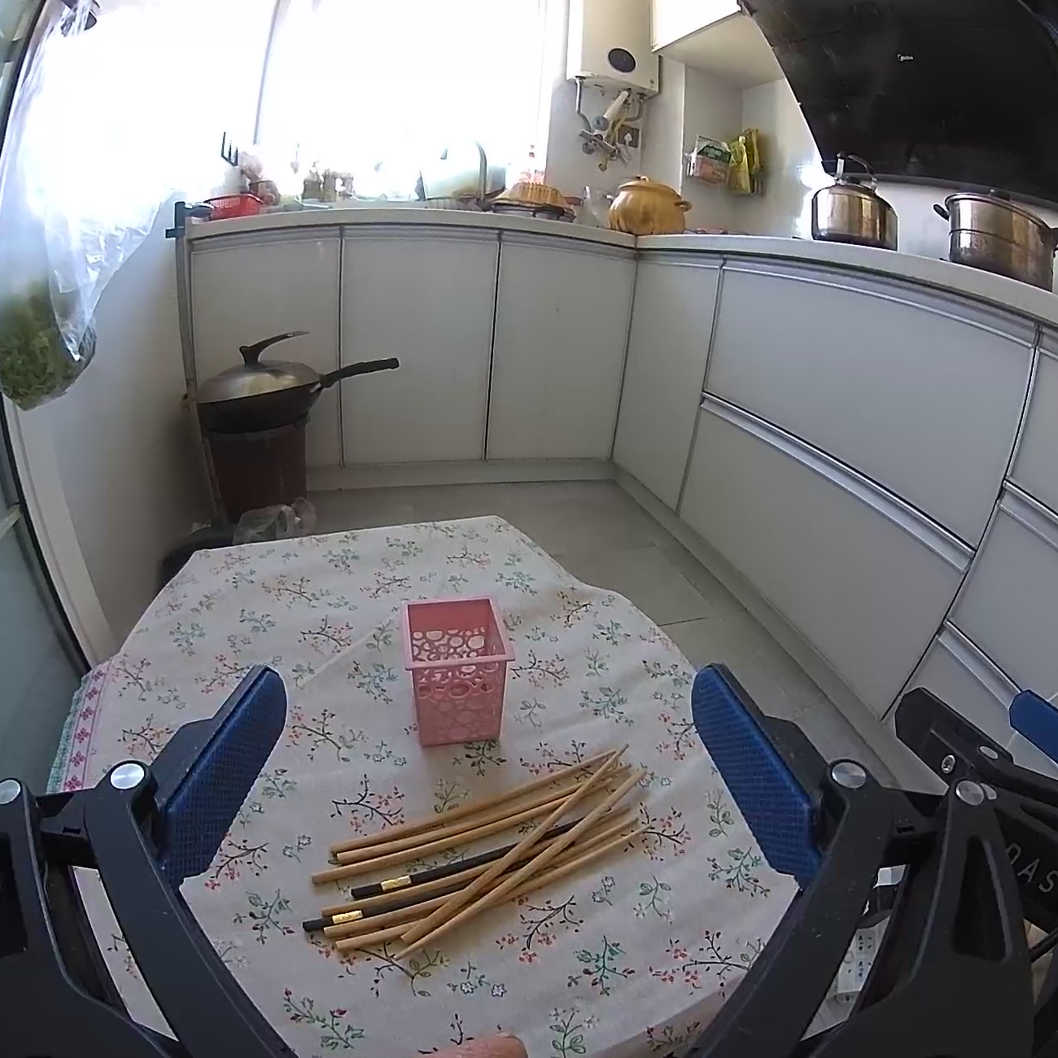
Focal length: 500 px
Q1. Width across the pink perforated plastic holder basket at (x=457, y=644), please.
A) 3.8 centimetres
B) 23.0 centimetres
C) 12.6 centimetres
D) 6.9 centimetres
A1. D) 6.9 centimetres

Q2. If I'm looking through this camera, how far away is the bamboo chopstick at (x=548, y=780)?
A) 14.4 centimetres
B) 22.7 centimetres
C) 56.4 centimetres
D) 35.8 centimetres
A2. D) 35.8 centimetres

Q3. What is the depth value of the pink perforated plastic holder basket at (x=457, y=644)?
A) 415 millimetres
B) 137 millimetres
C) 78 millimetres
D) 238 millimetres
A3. A) 415 millimetres

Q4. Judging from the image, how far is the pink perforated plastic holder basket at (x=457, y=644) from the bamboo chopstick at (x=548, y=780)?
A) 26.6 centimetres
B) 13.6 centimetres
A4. B) 13.6 centimetres

